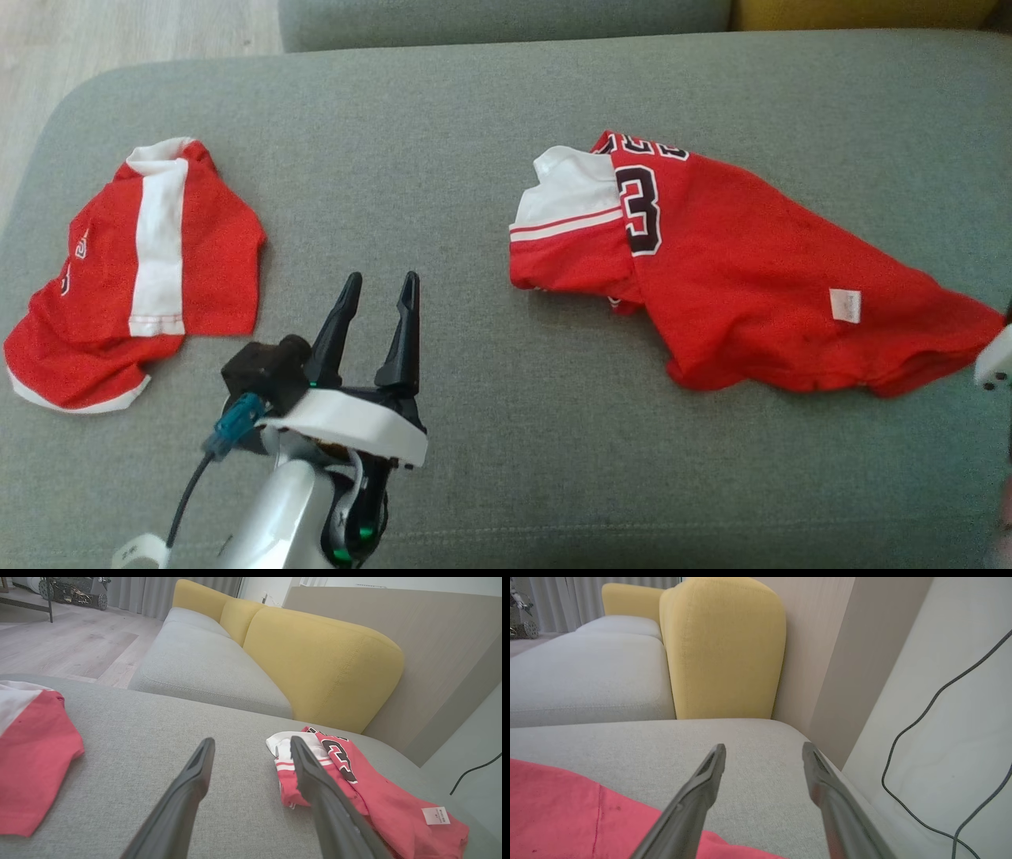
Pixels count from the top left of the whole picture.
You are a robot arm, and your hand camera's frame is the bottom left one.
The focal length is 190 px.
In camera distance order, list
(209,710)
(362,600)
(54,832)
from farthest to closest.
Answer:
(362,600) > (209,710) > (54,832)

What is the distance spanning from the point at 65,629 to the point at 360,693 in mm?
2153

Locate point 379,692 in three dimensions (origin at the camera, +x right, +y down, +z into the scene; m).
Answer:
(0.482, -0.126, 0.710)

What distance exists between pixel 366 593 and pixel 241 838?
4.019 ft

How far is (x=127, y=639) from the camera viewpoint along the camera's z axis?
174.7 centimetres

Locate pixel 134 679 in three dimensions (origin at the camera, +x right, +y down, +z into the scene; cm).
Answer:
(-34.6, -14.0, 56.0)

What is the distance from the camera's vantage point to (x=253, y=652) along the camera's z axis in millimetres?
1325

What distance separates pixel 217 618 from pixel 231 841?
281.7 centimetres

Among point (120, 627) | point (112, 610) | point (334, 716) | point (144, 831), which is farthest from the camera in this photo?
point (112, 610)

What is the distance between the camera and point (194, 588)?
2342mm

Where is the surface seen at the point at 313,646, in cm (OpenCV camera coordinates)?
(24.9, -31.7, 75.6)

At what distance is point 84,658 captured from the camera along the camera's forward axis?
1187 millimetres

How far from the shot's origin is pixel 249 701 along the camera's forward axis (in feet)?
2.120

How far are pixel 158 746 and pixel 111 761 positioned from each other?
59mm

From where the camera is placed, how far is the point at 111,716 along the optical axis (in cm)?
28.9

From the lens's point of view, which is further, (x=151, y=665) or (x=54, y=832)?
(x=151, y=665)

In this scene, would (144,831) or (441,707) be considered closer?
(144,831)

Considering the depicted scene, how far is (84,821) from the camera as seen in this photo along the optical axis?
0.163 m

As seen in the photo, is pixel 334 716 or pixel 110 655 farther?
pixel 110 655

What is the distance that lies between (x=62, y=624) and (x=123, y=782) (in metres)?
2.200

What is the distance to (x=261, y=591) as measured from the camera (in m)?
2.217

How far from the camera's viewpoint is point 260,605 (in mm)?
1540

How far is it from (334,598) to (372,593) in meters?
0.280
